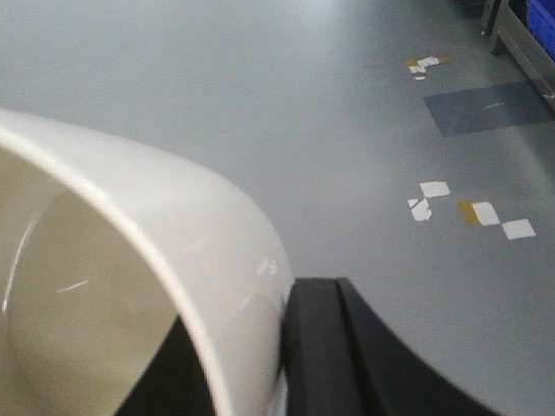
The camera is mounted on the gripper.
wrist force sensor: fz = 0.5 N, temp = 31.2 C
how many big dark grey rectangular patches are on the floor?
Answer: There is one dark grey rectangular patch on the floor.
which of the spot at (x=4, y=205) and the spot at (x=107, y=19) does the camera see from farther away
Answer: the spot at (x=107, y=19)
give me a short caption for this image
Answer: A white rounded object close to the camera above a smooth grey floor with small white and tan pieces on it.
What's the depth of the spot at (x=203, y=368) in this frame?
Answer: 0.085 m
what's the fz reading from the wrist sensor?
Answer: 0.5 N
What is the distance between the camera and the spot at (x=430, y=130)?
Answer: 1.478 m
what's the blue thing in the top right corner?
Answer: part of a blue bin or crate
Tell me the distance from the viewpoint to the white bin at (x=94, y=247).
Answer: 0.176 m
